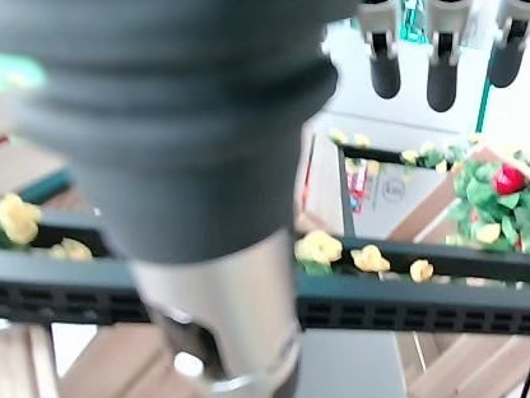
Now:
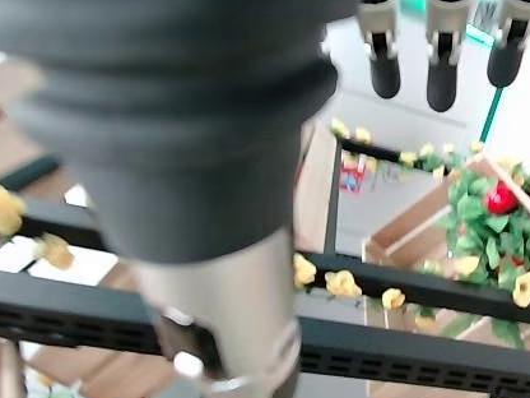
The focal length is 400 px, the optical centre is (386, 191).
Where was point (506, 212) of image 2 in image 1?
[515, 190]
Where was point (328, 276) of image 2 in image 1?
[353, 253]
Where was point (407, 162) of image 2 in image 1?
[409, 160]
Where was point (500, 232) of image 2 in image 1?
[513, 208]
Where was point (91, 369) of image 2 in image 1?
[115, 394]
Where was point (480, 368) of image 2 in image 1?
[527, 308]
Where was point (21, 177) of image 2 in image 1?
[34, 192]
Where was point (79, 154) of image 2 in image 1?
on the gripper
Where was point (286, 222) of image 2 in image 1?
on the gripper
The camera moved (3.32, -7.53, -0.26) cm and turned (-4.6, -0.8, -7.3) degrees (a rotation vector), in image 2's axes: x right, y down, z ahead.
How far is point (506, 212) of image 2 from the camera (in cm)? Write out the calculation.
In image 1: (515, 190)
Lens distortion: small
With the camera's turn undone = (515, 190) rotated by (4.6, 0.8, 7.3) degrees = (523, 175)
Disparity in y = 175 - 212 = -37 px
Pixels from centre = 175 - 191 = -16 px
Depth = (focal length * move down - pixels from centre * move ahead) / disparity = (400 * (-7.53) - (-16) * (-0.26)) / (-37) = (-3012 - 4.16) / (-37) = -3016.16 / (-37) = 81.5 cm
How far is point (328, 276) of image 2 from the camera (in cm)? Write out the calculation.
In image 1: (353, 253)
Lens distortion: small
With the camera's turn undone = (353, 253) rotated by (4.6, 0.8, 7.3) degrees = (353, 216)
Disparity in y = 216 - 276 = -60 px
Pixels from centre = 216 - 191 = 25 px
Depth = (focal length * move down - pixels from centre * move ahead) / disparity = (400 * (-7.53) - 25 * (-0.26)) / (-60) = (-3012 - (-6.5)) / (-60) = -3005.5 / (-60) = 50.1 cm
